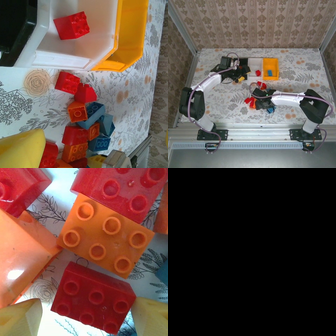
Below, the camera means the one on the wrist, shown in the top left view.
Operator: By how much, and which way, is the white container near (x=59, y=59) off to the side of the gripper?
Robot: 60 mm to the left
Operator: How much up or down, in tool terms, separates the jaws' aim from the white container near (x=59, y=59)?
Robot: 22 mm up
Operator: find the forward offset of the white container near (x=59, y=59) from the fingertips along the approach axis
Robot: 109 mm
